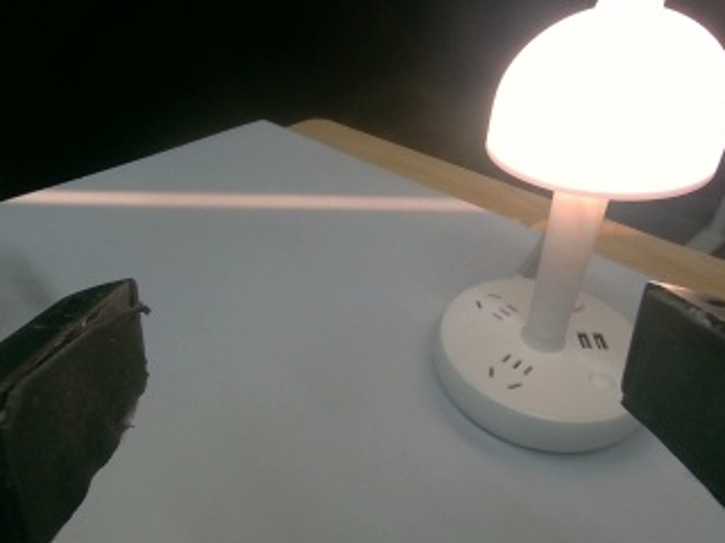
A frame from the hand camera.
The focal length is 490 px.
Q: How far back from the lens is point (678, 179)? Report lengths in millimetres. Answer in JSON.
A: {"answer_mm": 186}
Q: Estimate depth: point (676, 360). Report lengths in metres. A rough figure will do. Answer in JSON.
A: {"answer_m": 0.08}
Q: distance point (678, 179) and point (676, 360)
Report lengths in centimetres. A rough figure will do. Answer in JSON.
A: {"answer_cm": 13}
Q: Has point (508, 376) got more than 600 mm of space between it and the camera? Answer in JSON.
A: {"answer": false}
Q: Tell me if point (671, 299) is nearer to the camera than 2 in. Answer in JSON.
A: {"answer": false}
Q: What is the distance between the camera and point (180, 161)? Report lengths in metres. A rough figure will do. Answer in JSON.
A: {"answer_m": 0.56}
